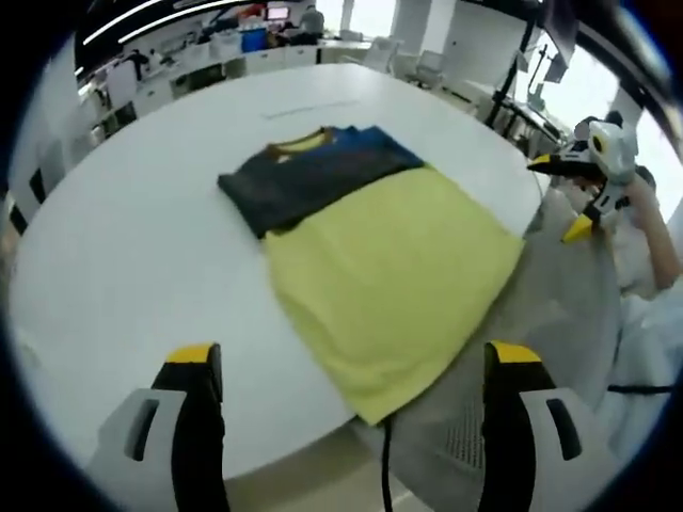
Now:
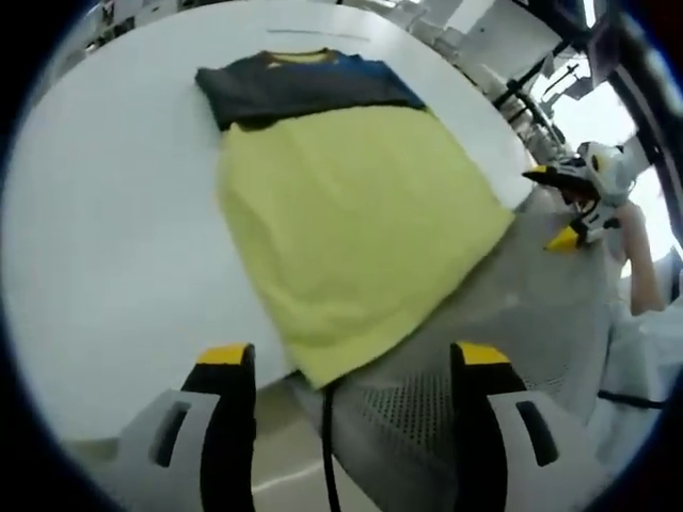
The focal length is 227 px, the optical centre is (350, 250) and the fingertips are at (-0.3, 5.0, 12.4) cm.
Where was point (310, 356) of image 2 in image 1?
[365, 403]
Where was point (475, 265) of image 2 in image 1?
[496, 297]
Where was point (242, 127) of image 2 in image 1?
[275, 232]
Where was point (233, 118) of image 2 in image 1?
[266, 228]
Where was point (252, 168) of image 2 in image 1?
[293, 268]
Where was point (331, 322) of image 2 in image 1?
[378, 375]
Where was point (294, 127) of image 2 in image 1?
[317, 222]
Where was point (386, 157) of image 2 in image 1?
[400, 230]
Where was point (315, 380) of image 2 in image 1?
[370, 419]
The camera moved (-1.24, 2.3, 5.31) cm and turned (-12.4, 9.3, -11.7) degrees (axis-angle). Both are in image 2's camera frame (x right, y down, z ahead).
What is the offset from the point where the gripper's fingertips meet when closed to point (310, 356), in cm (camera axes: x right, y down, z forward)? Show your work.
Same point in image 1: (365, 403)
Lens distortion: too large to triangulate
Depth by eye ≈ 14.4 cm
Right of the camera ≈ -2.7 cm
Down from the camera ≈ 7.4 cm
Offset = (right, down, depth) − fingertips = (-2.7, 7.4, 14.4) − (-0.3, 5.0, 12.4) = (-2.4, 2.4, 2.0) cm
If I closed now, would that point be between the fingertips? no
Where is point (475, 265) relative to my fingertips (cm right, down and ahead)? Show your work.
Same point in image 1: (496, 297)
Lens distortion: too large to triangulate
Depth by eye ≈ 24.0 cm
Right of the camera ≈ 14.9 cm
Down from the camera ≈ 1.7 cm
Offset = (right, down, depth) − fingertips = (14.9, 1.7, 24.0) − (-0.3, 5.0, 12.4) = (15.2, -3.3, 11.6) cm
If I closed now, would that point be between the fingertips? no
